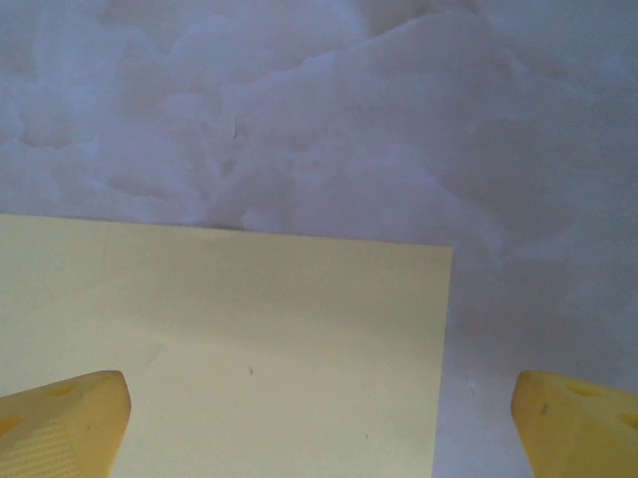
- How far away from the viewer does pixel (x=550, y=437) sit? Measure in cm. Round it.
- Approx. 8 centimeters
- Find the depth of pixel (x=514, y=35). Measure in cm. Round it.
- Approx. 11 centimeters
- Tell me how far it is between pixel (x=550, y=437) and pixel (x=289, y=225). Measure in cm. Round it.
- Approx. 9 centimeters
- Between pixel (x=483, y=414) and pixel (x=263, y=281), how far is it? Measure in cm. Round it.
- Approx. 8 centimeters
